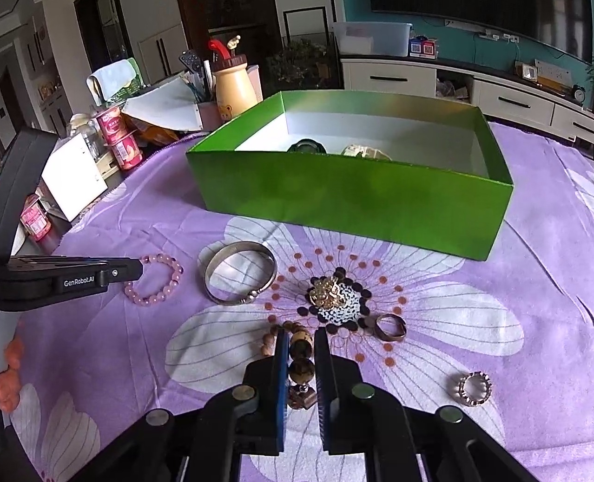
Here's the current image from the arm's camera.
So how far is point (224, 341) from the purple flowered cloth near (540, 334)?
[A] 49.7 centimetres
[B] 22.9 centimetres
B

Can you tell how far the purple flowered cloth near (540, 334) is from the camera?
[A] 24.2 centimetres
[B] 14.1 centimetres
B

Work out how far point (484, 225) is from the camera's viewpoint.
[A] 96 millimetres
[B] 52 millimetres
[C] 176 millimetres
C

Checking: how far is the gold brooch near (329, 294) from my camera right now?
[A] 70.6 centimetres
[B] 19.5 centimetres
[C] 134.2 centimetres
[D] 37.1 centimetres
B

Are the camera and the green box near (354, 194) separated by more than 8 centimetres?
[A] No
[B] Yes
B

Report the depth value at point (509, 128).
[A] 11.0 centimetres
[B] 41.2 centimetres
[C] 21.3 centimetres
B

